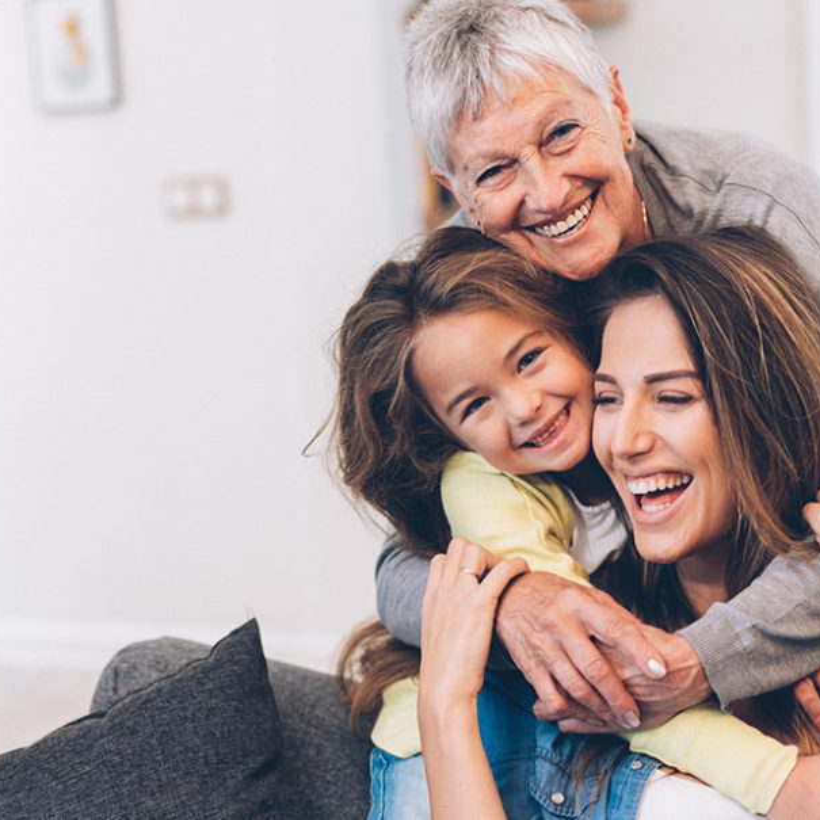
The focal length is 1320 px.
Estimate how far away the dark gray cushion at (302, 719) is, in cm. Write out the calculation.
Edge pixels: (102, 671), (367, 805)
Real size ≈ 34.2 cm
Size in pixels = √((367 - 102)² + (805 - 671)²) = 297 px
Distance = focal length · real size / size in pixels = 1320 · 34.2 / 297 = 152.0 cm
